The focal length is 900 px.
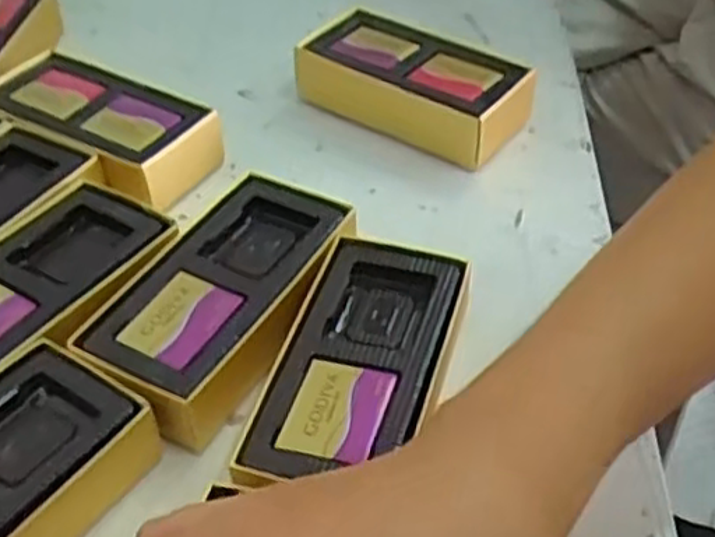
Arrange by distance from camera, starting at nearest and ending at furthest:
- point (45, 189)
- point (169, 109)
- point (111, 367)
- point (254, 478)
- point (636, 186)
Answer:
point (254, 478) < point (111, 367) < point (45, 189) < point (169, 109) < point (636, 186)

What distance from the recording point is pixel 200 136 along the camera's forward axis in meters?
0.42

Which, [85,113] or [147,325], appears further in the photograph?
[85,113]

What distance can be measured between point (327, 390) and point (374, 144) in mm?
191

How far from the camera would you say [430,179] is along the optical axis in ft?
1.45

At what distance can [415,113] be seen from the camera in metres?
0.44

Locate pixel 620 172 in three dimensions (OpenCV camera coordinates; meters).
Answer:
(0.243, -0.088, 0.830)

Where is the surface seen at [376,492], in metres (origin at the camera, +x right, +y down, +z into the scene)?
(0.005, 0.057, 0.229)

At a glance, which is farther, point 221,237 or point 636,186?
point 636,186

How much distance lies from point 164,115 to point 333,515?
0.868 ft

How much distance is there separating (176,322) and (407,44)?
0.718 feet

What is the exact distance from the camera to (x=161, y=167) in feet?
1.33

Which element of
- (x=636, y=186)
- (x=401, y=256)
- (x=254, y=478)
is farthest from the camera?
(x=636, y=186)

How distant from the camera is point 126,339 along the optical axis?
0.33m

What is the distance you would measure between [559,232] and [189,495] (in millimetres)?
198

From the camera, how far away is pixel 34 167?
1.330ft

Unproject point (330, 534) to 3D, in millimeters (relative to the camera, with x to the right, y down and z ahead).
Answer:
(-6, 62, 209)

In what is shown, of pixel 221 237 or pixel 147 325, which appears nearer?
pixel 147 325

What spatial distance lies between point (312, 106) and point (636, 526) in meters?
0.28

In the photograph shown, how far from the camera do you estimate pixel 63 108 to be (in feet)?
1.46

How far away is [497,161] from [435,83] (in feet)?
0.16

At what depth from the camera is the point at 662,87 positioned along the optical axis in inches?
31.19

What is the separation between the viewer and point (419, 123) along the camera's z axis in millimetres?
444
